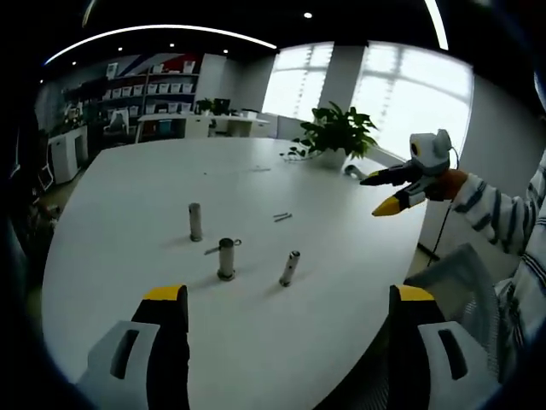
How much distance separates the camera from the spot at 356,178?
~91.3 cm
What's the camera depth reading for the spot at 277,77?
~350.0 cm
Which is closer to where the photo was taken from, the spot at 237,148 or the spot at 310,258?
the spot at 310,258
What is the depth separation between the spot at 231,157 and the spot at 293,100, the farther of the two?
~256.1 cm
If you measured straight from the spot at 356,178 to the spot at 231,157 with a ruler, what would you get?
~64.4 cm
